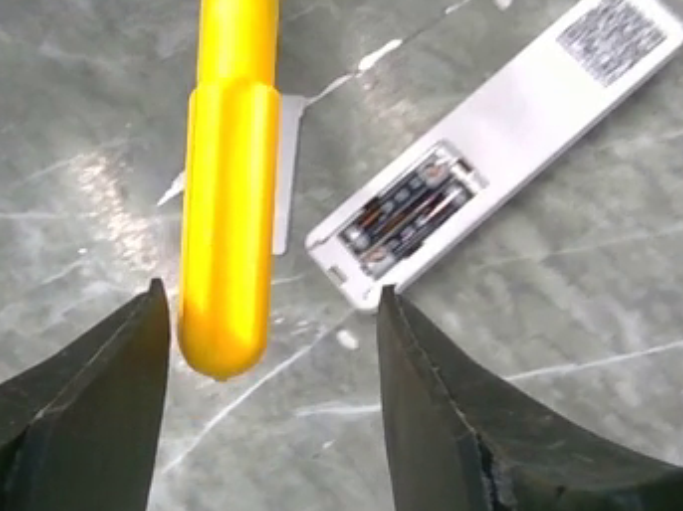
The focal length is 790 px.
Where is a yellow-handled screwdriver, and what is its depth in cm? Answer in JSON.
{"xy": [231, 152], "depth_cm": 14.3}
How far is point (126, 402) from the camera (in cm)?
11.6
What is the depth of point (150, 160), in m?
0.311
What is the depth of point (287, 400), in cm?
28.5
